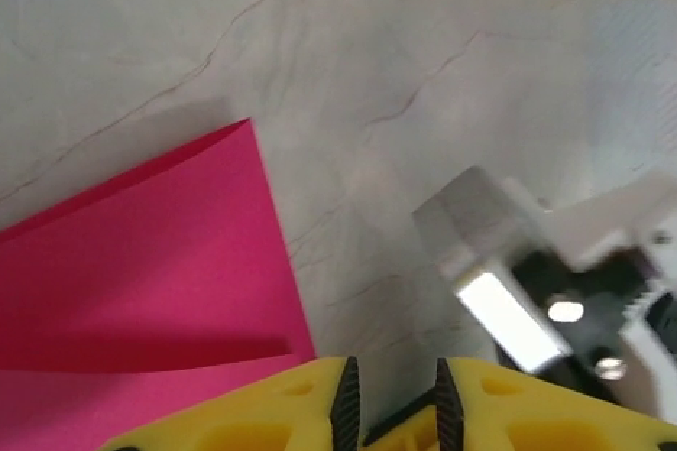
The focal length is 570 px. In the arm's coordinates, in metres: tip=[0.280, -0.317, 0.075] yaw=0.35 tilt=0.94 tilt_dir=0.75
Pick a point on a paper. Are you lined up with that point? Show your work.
Paper: pixel (155, 273)
Spot straight below the gripper: (199, 307)
Gap right in the image ≈ -0.010 m
Gap up in the image ≈ 0.011 m
Image right, in the arm's axes = (cos(yaw), sin(yaw)) = (cos(0.35), sin(0.35)) = (0.939, 0.343)
Image up, in the arm's axes = (-sin(yaw), cos(yaw)) = (-0.343, 0.939)
Move = gap right * image right + gap up * image up = -0.010 * (0.939, 0.343) + 0.011 * (-0.343, 0.939) = (-0.013, 0.007) m
Goal = tip + move = (0.280, -0.317) + (-0.013, 0.007) = (0.267, -0.310) m
Distance to move = sqrt((-0.013)^2 + 0.007^2) = 0.015 m
Lined up (within 0.02 m)? 0.015 < 0.02, so yes
